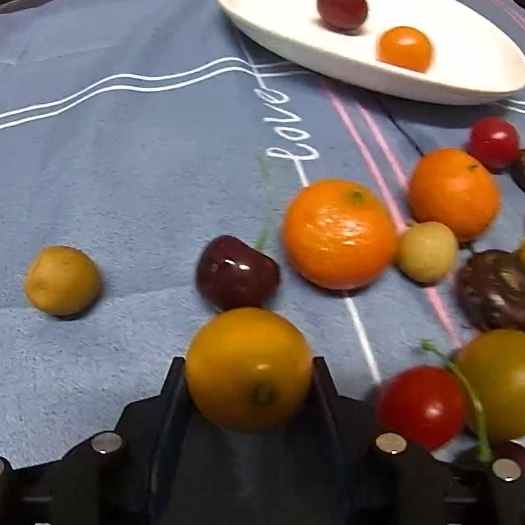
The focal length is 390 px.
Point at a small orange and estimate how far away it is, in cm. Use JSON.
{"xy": [339, 237], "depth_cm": 12.9}
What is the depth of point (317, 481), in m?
0.11
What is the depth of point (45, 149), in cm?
18.6
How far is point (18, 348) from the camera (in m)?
0.13
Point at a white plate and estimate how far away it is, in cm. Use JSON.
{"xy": [271, 0], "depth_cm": 28.2}
